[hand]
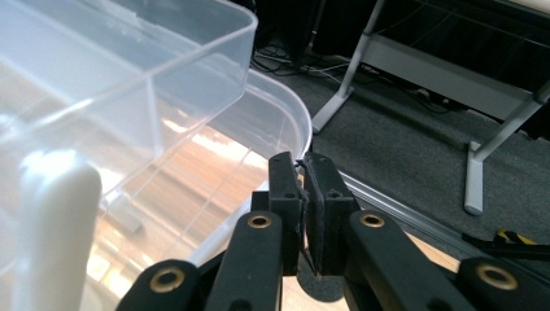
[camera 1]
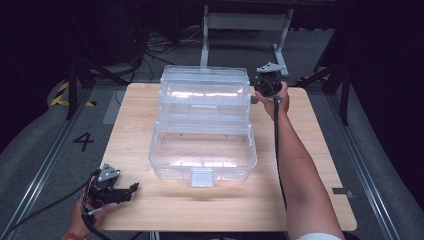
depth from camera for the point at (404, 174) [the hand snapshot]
1.27 m
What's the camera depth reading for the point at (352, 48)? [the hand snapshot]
1.72 m
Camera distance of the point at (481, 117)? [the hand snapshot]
1.70 m
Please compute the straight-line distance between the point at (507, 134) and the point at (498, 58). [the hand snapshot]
0.41 m
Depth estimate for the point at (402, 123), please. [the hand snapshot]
1.53 m
